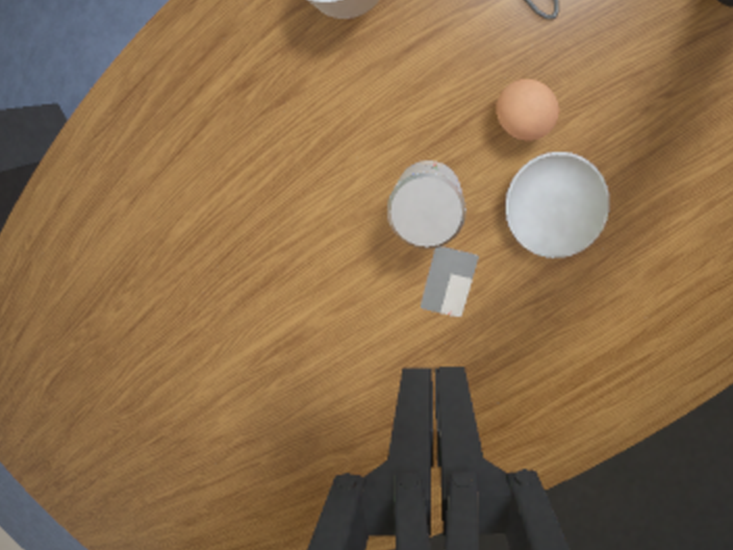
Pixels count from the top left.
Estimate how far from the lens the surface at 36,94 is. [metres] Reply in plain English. The surface at 36,94 has a depth from the camera of 1.168 metres.
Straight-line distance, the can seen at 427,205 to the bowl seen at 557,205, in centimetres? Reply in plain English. The 3D distance between the can seen at 427,205 and the bowl seen at 557,205 comes to 18.5 centimetres.
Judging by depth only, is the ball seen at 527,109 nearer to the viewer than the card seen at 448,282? yes
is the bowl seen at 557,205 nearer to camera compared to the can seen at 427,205 no
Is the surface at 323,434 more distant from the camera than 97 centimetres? no
